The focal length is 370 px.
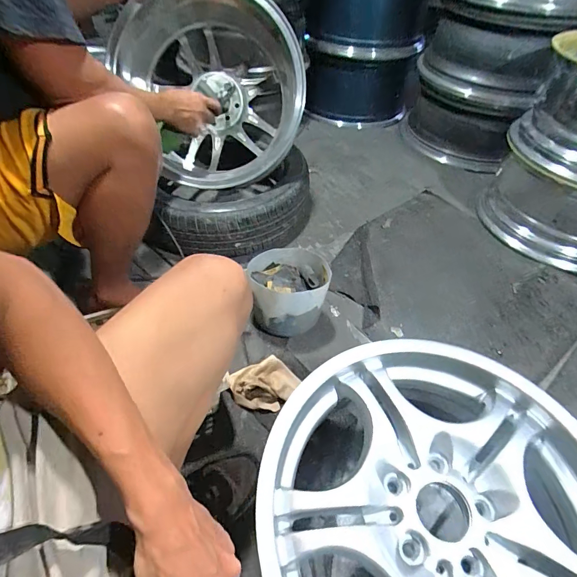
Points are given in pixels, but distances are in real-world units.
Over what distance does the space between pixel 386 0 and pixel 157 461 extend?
1774 mm

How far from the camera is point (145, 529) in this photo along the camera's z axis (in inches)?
11.55

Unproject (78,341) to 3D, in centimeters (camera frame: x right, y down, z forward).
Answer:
(-17.8, 4.5, 31.1)

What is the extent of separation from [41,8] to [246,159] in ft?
2.167

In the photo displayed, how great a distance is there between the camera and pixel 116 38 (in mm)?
1068

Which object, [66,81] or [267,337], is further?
[267,337]

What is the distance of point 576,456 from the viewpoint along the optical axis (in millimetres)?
506

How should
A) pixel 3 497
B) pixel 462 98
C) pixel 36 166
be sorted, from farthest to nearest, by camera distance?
1. pixel 462 98
2. pixel 36 166
3. pixel 3 497

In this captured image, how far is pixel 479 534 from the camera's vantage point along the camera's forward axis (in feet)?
1.469

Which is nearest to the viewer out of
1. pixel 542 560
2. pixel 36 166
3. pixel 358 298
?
pixel 542 560

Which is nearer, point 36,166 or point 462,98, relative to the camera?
point 36,166

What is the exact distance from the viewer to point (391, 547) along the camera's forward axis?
432 millimetres

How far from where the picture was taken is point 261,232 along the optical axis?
3.157 ft

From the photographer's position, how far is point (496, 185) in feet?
3.731

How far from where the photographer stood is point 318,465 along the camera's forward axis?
2.125 ft

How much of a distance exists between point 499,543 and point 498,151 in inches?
51.97

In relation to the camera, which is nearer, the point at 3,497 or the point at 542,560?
the point at 3,497

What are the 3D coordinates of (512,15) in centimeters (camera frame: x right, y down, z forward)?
(67.9, -82.7, 111.2)

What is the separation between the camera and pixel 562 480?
0.504 meters

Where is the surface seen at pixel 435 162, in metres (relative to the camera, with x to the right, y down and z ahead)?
(0.582, -0.500, 1.455)

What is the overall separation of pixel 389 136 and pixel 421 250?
752 mm

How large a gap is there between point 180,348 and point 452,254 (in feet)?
2.905

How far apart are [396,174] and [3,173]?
1.143 meters
